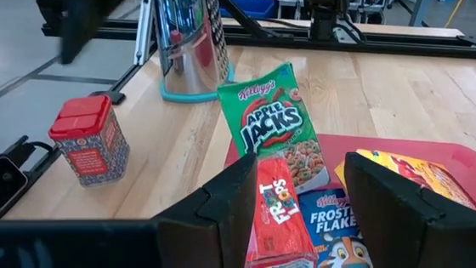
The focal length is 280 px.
the red-lidded patterned paprika tin measured length (centimeters): 10.0
camera proximity the pink-red tray vs the blue box seen at (263, 5): pink-red tray
